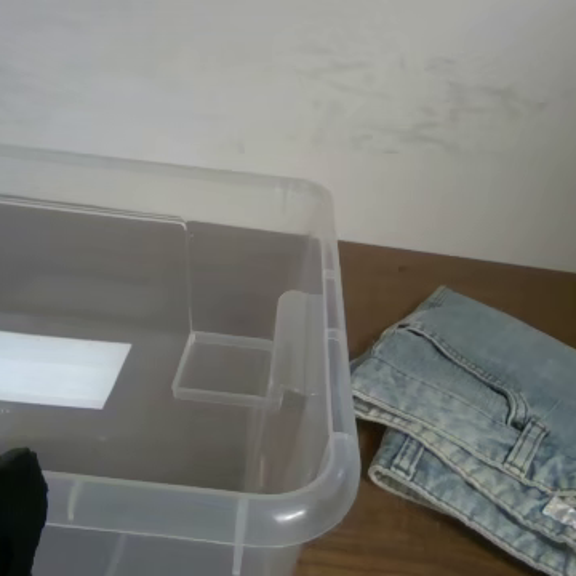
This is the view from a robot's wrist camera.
**Question:** Would the denim at <493, 400> be right of centre in a horizontally flipped copy of this image?
**Answer:** no

**Question:** If I flick the container at <69, 304> sideways toward whichever left-or-right border of the image is farthest, does it go right or left?
**Answer:** right

